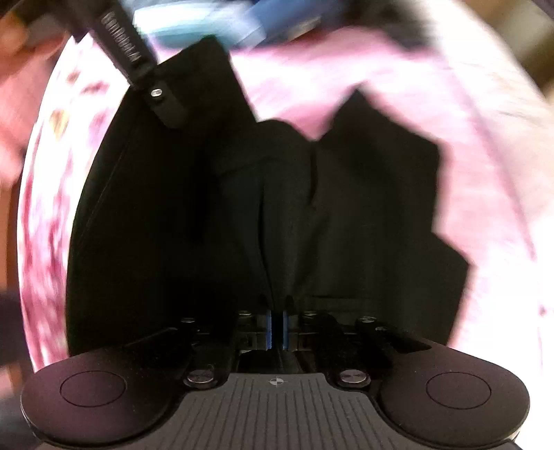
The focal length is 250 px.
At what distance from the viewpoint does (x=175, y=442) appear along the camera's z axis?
0.034 m

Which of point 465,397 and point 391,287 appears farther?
point 391,287

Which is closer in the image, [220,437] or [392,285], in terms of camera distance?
[220,437]

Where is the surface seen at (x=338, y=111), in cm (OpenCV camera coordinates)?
(8.7, -17.4, 31.4)

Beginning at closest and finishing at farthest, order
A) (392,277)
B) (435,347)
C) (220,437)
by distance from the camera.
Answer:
(220,437)
(435,347)
(392,277)

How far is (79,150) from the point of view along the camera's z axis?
0.744 ft

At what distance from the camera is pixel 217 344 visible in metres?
0.073

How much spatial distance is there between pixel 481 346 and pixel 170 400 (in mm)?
460

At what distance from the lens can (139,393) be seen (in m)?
0.046

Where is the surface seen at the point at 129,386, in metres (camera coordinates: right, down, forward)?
(-0.035, 0.036, 0.047)

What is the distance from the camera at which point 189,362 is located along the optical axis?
62mm

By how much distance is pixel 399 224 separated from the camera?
0.949 ft

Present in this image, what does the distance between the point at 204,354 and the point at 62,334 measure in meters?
0.247

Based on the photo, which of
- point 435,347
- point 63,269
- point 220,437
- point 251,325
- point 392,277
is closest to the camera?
point 220,437

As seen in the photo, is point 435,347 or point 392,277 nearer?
point 435,347

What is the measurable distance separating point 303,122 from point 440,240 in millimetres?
242

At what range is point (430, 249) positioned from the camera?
29.4 centimetres

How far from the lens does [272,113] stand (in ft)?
0.970

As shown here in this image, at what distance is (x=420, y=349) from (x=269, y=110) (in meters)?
0.308

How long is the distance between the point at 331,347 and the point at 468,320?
368 mm

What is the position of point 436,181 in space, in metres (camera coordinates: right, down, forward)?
(0.242, -0.087, 0.323)

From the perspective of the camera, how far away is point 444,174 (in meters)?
0.332

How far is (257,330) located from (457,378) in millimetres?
73
